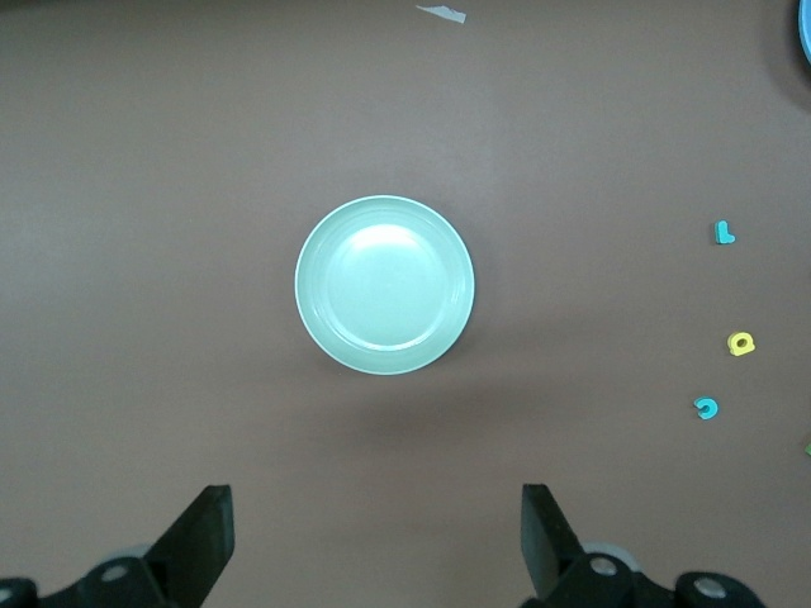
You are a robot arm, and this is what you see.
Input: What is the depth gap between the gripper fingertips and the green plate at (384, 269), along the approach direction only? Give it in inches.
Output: around 15.5 in
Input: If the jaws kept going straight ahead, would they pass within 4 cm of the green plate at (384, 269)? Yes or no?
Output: no
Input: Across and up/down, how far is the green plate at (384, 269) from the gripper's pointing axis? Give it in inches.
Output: left 0.7 in, then up 2.9 in
